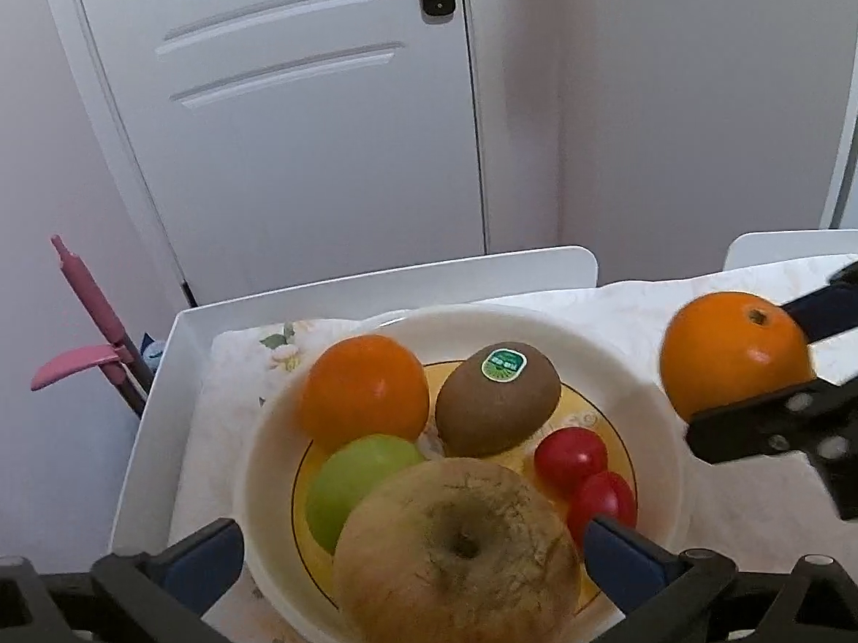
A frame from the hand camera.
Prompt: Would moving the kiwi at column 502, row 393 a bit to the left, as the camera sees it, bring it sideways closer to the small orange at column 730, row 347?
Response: no

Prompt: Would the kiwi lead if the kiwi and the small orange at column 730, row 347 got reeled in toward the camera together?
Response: no

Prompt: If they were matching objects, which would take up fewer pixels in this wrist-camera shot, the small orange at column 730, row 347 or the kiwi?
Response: the kiwi

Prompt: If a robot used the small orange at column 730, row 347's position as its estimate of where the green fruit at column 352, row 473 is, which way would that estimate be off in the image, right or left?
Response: right

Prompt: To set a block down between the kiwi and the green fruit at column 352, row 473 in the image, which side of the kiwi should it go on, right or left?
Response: left

